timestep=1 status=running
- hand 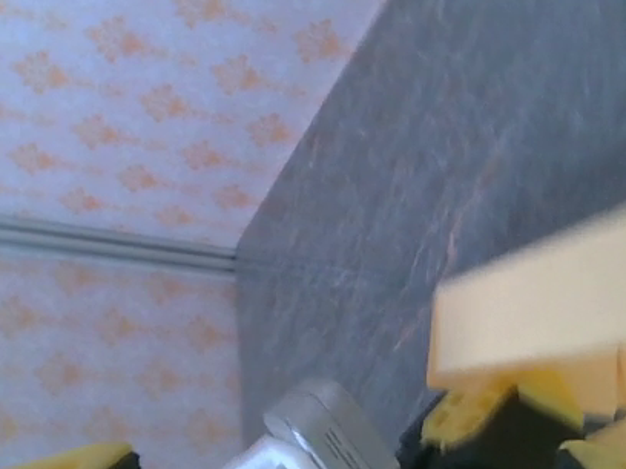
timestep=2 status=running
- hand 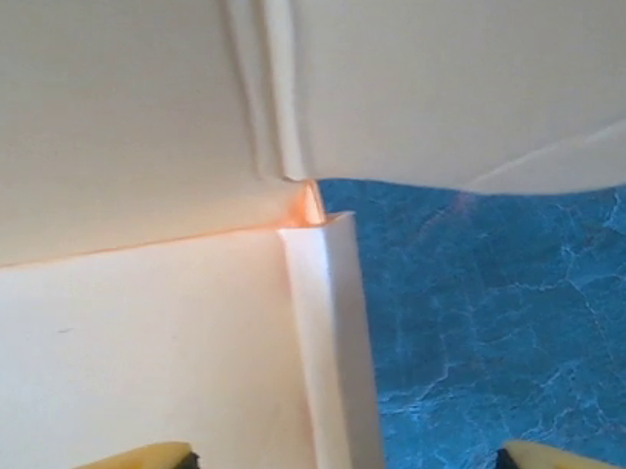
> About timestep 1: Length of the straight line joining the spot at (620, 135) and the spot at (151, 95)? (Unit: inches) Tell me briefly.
19.9 inches or so.
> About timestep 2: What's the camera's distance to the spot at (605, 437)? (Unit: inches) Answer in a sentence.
The depth is 7.3 inches.
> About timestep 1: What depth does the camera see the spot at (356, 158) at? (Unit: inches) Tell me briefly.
Somewhere near 22.6 inches.
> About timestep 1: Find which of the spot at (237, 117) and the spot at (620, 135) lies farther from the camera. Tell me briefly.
The spot at (237, 117), I'd say.
